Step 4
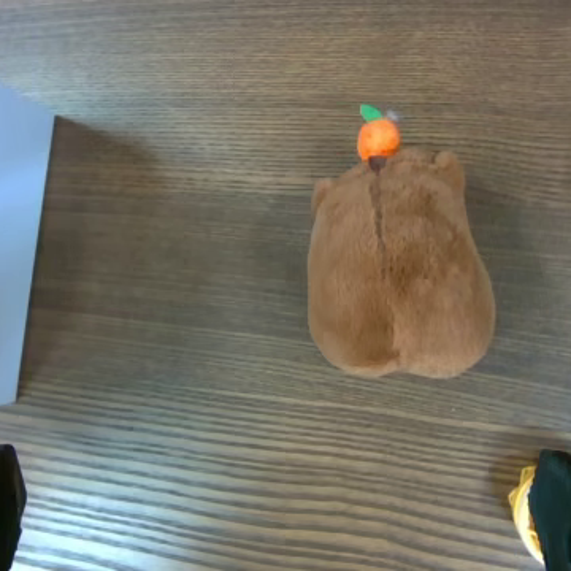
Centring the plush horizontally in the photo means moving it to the left.
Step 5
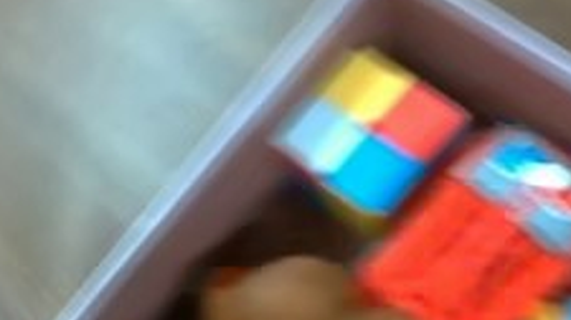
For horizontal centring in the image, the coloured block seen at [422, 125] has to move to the left.
